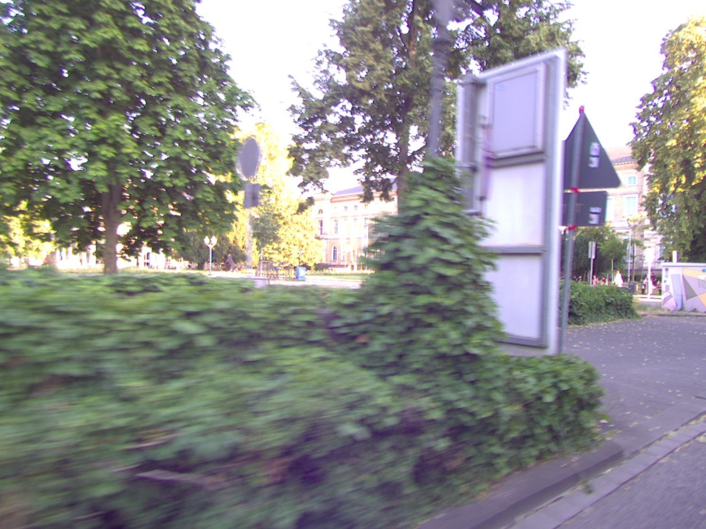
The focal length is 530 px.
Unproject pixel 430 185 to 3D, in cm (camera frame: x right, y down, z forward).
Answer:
(53, -53, 377)

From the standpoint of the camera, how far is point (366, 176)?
755 inches

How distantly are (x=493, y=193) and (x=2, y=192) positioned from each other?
45.3ft

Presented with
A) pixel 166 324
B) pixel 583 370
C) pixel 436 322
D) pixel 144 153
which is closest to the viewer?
pixel 166 324

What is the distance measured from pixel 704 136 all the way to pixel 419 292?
150 feet

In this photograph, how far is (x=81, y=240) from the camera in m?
17.2

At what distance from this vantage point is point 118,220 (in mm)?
14343

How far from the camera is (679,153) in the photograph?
139ft

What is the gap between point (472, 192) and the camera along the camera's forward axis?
3.70 m

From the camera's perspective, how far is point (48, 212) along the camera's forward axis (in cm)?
1543

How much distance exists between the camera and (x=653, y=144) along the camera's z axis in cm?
4993

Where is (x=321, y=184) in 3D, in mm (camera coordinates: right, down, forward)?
(-1036, -2473, 17121)

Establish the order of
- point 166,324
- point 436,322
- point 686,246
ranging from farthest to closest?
point 686,246 > point 436,322 > point 166,324

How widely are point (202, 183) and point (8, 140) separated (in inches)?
200

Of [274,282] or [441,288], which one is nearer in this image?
[441,288]

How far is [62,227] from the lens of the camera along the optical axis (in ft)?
47.7

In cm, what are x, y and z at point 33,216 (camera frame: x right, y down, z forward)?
(-920, -133, 1464)

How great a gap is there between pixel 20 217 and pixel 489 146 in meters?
15.0

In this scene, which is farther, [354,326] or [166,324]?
[354,326]

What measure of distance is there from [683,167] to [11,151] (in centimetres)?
4399

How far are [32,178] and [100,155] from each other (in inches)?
103

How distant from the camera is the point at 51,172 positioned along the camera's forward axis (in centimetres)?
1458

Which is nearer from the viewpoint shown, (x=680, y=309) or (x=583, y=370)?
(x=583, y=370)
